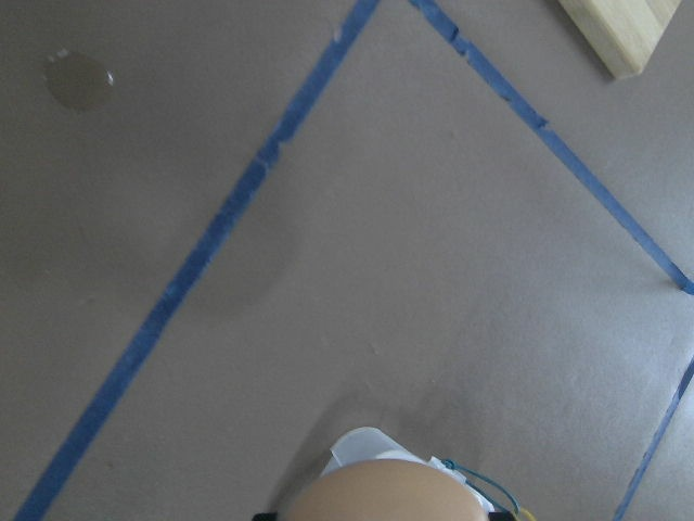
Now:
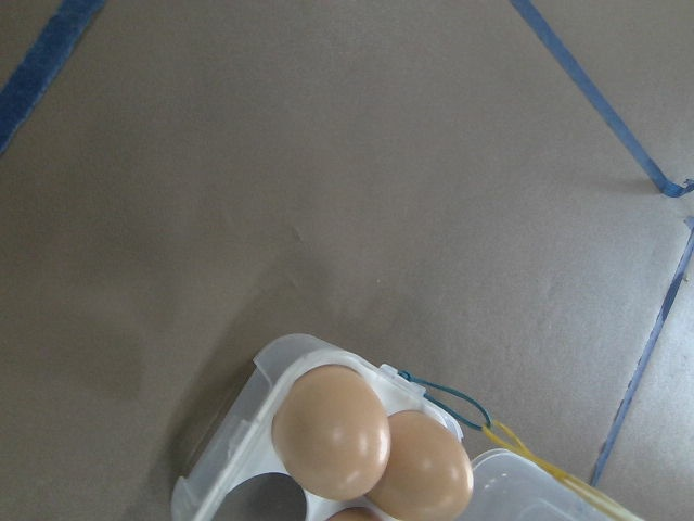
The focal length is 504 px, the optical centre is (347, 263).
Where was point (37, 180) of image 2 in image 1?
[198, 326]
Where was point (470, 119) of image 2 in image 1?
[514, 248]
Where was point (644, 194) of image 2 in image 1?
[666, 294]
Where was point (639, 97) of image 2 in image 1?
[665, 211]
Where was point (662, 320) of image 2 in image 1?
[678, 398]
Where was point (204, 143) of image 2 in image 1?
[311, 289]
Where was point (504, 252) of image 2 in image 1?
[538, 351]
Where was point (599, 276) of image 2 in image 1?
[620, 365]
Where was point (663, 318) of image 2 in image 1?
[679, 396]
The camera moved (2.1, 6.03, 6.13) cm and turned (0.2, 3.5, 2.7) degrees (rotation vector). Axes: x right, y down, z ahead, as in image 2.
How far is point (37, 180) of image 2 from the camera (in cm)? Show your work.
In image 1: (198, 326)
Lens distortion: small
Corrected for the turn = (198, 326) rotated by (-0.2, -3.5, -2.7) degrees = (167, 337)
Shift in y = 337 - 180 = 157 px
Pixels from centre = 337 - 263 = 74 px
Depth = (focal length × move down - pixels from centre × move ahead) / shift = (504 × 6.03 - 74 × 6.13) / 157 = (3039.12 - 453.62) / 157 = 2585.5 / 157 = 16.5 cm
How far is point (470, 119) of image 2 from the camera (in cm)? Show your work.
In image 1: (514, 248)
Lens distortion: small
Corrected for the turn = (514, 248) rotated by (-0.2, -3.5, -2.7) degrees = (480, 243)
Shift in y = 243 - 119 = 124 px
Pixels from centre = 243 - 263 = -20 px
Depth = (focal length × move down - pixels from centre × move ahead) / shift = (504 × 6.03 - (-20) × 6.13) / 124 = (3039.12 - (-122.6)) / 124 = 3161.72 / 124 = 25.5 cm
